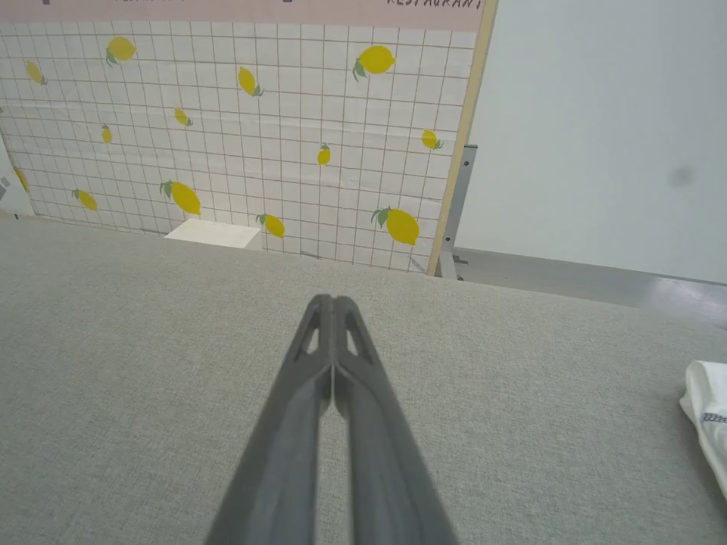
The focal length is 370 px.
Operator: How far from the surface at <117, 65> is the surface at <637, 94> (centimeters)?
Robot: Roughly 121.0 cm
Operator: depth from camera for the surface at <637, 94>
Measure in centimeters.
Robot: Roughly 89.0 cm
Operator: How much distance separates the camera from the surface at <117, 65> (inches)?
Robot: Roughly 32.3 in
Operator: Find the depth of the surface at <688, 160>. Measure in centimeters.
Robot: Roughly 94.6 cm
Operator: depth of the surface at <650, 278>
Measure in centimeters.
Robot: Roughly 111.7 cm
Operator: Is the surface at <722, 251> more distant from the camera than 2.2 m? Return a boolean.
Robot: False
